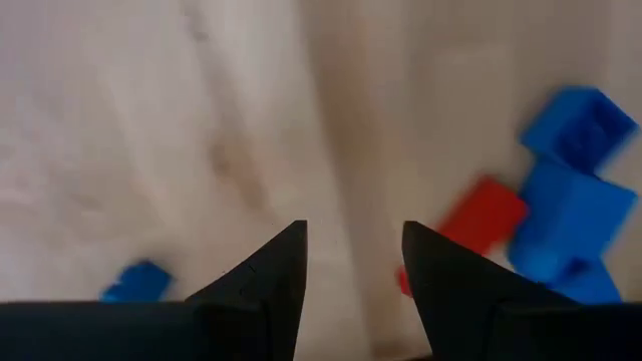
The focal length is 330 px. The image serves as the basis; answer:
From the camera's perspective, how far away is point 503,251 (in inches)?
7.14

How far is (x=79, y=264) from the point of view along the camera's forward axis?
177mm

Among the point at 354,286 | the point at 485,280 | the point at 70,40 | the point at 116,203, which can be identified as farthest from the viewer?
the point at 354,286

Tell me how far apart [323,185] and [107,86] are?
11.1 centimetres

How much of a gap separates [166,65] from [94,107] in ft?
0.13

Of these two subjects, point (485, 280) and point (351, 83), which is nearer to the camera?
point (485, 280)

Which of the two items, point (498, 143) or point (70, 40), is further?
point (498, 143)

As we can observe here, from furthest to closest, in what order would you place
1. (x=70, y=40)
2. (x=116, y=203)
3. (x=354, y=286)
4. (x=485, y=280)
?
(x=354, y=286)
(x=116, y=203)
(x=70, y=40)
(x=485, y=280)

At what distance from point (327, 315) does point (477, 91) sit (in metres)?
0.15

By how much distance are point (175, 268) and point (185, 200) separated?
0.04 m

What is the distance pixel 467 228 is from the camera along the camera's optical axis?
0.17 metres

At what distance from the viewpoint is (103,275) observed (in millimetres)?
181

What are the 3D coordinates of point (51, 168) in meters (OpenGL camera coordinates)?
(-0.135, 0.007, -0.159)

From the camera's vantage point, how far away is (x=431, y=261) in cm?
8.1

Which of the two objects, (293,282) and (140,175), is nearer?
(293,282)

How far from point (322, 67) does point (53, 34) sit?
0.12 metres

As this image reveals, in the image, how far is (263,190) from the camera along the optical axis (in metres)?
0.17

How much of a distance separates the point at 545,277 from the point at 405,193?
0.257 feet

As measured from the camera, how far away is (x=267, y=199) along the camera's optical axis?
171 mm

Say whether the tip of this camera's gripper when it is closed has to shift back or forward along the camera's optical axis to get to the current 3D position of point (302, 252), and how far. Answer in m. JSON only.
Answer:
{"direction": "back", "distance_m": 0.017}

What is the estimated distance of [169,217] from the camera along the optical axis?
171 millimetres

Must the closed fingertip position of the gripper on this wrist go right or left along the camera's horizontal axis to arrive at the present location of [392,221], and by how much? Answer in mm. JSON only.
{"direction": "right", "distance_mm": 28}

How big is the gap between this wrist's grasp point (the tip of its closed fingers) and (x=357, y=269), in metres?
0.09

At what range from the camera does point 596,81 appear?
0.16 meters

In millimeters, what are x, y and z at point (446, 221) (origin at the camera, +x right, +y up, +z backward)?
(69, -21, -180)

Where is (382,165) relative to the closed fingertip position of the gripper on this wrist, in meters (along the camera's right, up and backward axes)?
(0.020, 0.028, -0.059)

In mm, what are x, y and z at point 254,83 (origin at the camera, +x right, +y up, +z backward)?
(-32, 47, -151)
